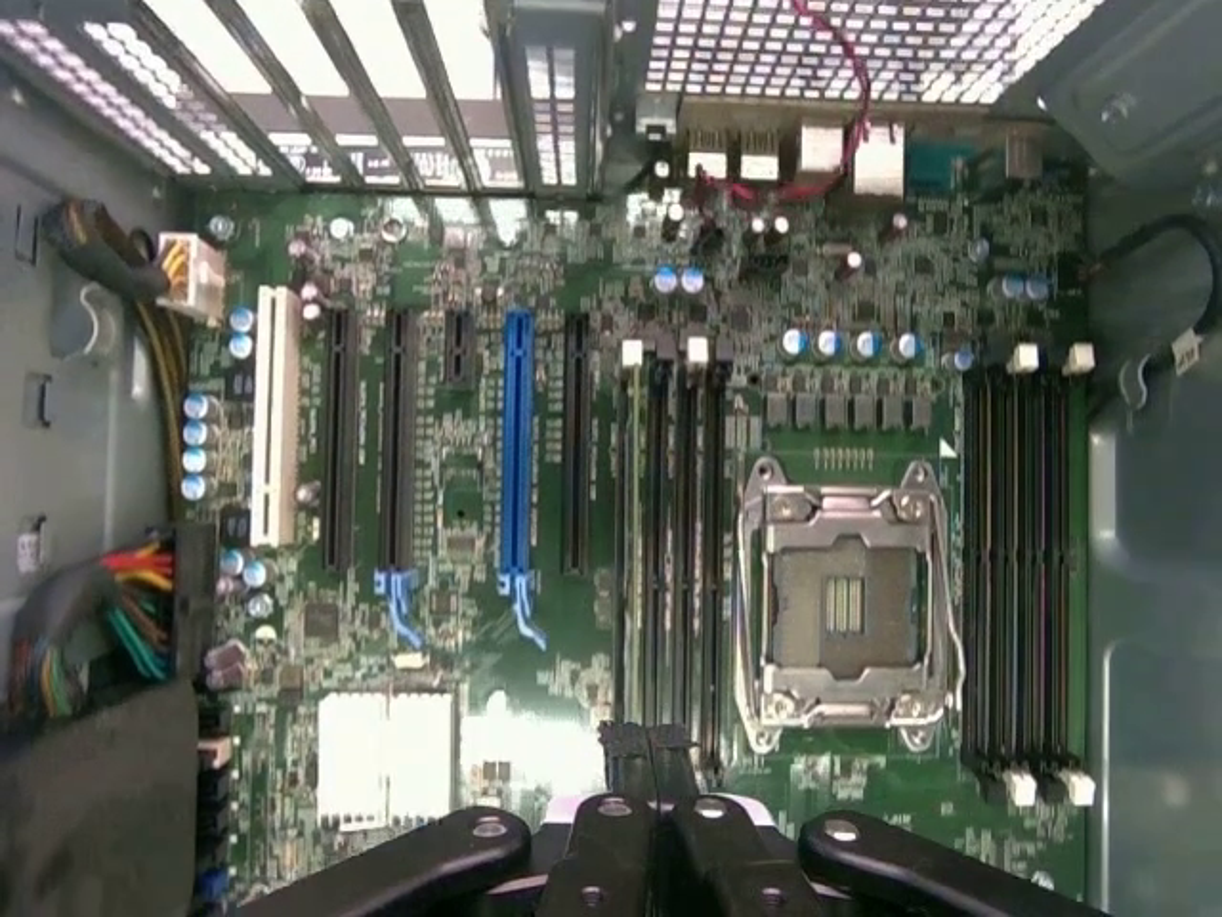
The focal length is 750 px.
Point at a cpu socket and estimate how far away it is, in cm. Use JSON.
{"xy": [846, 635], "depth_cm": 26.6}
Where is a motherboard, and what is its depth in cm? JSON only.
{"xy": [722, 469], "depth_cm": 26.7}
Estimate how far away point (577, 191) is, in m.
0.265
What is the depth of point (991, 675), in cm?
26.8
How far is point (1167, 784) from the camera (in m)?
0.238
